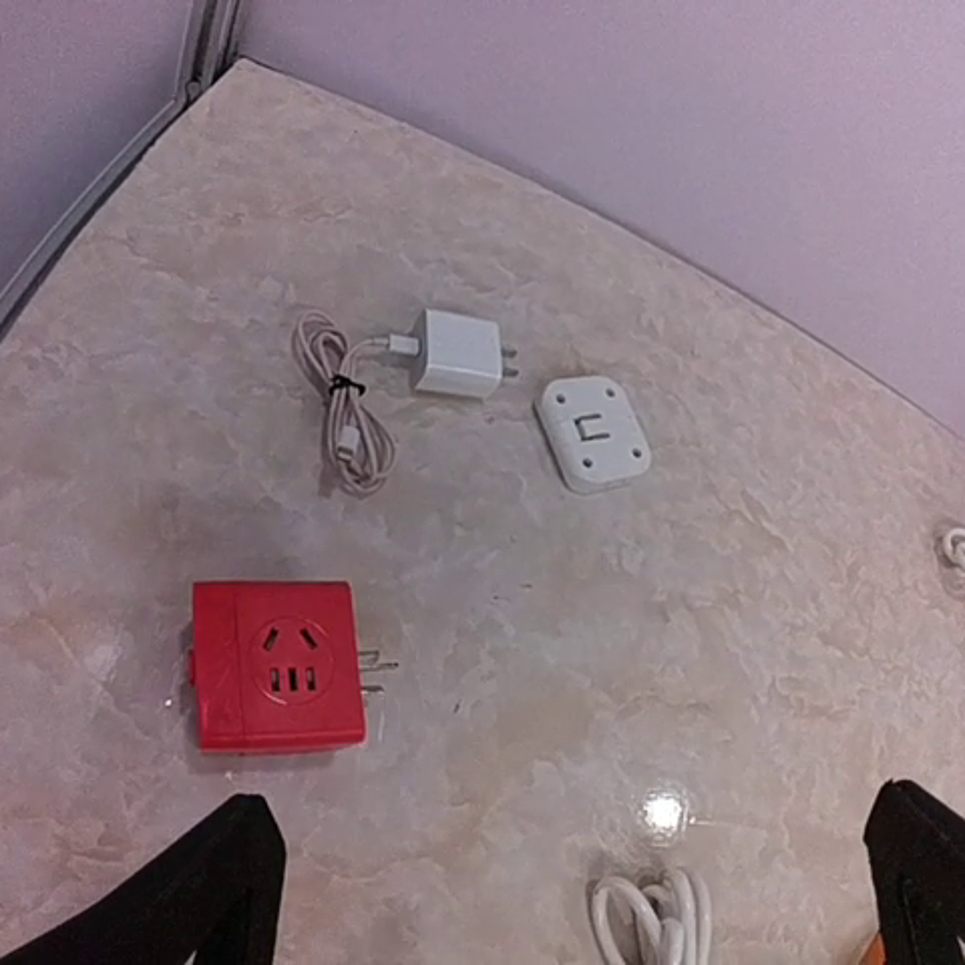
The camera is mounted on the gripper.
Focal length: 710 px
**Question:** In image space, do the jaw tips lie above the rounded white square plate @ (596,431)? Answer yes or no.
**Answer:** No

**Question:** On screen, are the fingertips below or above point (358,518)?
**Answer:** Below

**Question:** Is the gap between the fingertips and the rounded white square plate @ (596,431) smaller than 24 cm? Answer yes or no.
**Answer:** No

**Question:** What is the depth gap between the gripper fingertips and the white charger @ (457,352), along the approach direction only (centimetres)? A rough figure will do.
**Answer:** ~29 cm

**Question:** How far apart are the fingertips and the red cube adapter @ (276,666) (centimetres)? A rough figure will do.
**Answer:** ~16 cm

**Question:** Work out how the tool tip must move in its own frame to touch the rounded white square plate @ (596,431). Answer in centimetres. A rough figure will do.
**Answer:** Right by 2 cm / down by 6 cm / forward by 31 cm

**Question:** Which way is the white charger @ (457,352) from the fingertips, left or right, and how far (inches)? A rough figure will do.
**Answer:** Left by 2 in

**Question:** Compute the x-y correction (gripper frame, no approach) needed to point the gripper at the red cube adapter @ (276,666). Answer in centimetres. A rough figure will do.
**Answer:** Left by 10 cm / down by 7 cm

